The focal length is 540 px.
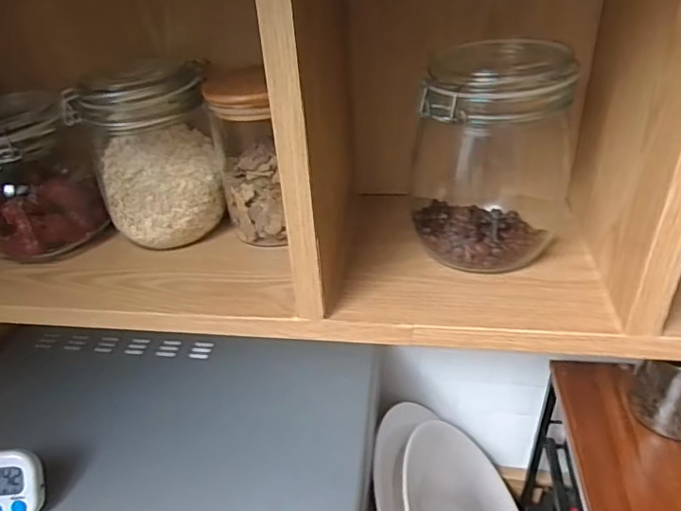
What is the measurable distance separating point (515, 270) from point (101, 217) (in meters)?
0.341

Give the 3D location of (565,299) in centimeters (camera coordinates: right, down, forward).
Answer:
(14.7, 3.0, 37.2)

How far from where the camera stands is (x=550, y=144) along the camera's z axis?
366 mm

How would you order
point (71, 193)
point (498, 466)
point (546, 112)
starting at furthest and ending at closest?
1. point (498, 466)
2. point (71, 193)
3. point (546, 112)

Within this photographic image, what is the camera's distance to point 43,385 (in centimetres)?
56.2

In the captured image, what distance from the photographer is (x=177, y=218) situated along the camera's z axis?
1.424 ft

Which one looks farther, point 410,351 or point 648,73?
point 410,351

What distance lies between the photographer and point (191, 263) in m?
0.434

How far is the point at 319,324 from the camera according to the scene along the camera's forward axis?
36.2 centimetres

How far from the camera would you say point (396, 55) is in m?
0.442

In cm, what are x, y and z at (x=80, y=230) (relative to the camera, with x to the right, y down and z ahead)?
(-22.9, -2.2, 46.3)

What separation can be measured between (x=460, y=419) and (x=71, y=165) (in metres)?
0.537

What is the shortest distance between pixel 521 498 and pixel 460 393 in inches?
6.82

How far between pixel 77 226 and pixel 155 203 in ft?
0.270

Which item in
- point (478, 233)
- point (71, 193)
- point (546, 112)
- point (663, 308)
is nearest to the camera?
point (663, 308)

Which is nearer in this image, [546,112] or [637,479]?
[546,112]

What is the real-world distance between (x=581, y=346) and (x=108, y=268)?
13.71 inches

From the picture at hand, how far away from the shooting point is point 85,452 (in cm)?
48.8

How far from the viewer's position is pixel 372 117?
18.52 inches

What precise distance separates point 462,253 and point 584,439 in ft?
0.791

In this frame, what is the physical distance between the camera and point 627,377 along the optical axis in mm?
560

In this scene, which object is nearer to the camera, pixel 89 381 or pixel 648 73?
pixel 648 73

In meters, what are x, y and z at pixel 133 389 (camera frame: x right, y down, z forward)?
(-0.220, 0.142, 0.556)
